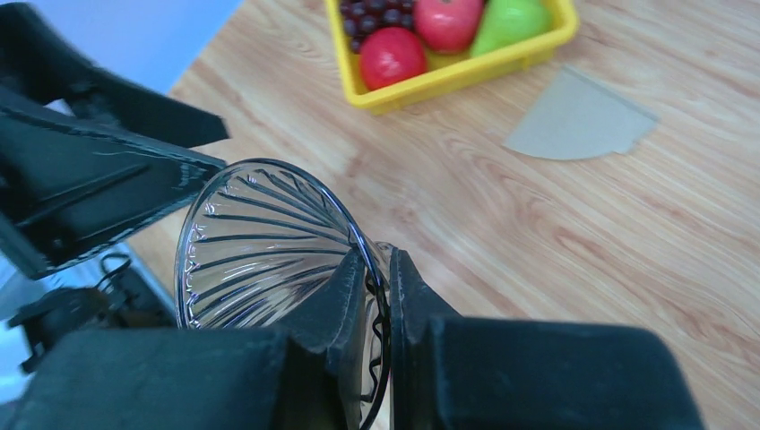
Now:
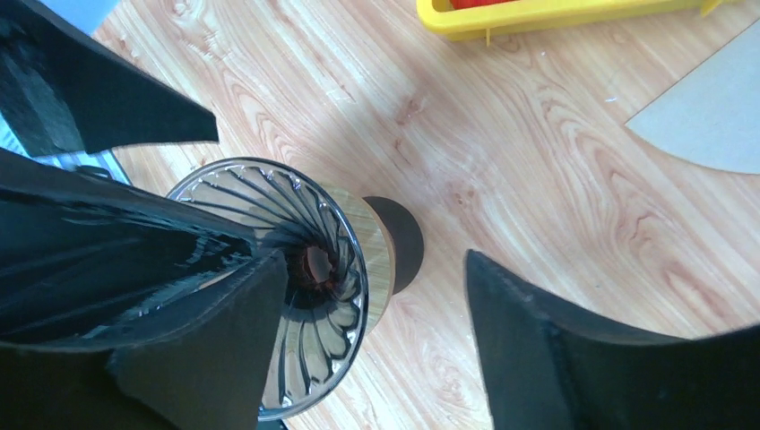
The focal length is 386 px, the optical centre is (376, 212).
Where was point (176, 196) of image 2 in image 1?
[206, 203]
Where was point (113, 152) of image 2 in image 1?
[130, 244]
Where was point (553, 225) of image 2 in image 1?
[473, 222]
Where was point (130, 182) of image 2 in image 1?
[145, 265]
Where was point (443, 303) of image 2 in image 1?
hidden
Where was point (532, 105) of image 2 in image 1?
[439, 145]
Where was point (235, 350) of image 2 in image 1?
on the gripper
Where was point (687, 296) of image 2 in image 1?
[577, 249]
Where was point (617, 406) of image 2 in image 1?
on the gripper
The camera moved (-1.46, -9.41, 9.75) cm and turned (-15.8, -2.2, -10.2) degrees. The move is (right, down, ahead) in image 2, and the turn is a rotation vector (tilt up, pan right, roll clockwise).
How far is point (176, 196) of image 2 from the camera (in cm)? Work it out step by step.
Match in image 1: (206, 203)
Lens distortion: small
Without the rotation = (206, 203) rotated by (15.8, 2.2, 10.2) degrees = (229, 64)
Shift in y = 64 - 196 = -132 px
Pixels from centre = 64 - 212 = -148 px
Depth = (focal length * move down - pixels from centre * move ahead) / shift = (386 * (-9.41) - (-148) * 9.75) / (-132) = (-3632.26 - (-1443)) / (-132) = -2189.26 / (-132) = 16.6 cm
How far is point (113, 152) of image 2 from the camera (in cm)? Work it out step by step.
Match in image 1: (130, 244)
Lens distortion: small
Without the rotation = (130, 244) rotated by (15.8, 2.2, 10.2) degrees = (151, 94)
Shift in y = 94 - 152 = -58 px
Pixels from centre = 94 - 212 = -118 px
Depth = (focal length * move down - pixels from centre * move ahead) / shift = (386 * (-9.41) - (-118) * 9.75) / (-58) = (-3632.26 - (-1150.5)) / (-58) = -2481.76 / (-58) = 42.8 cm
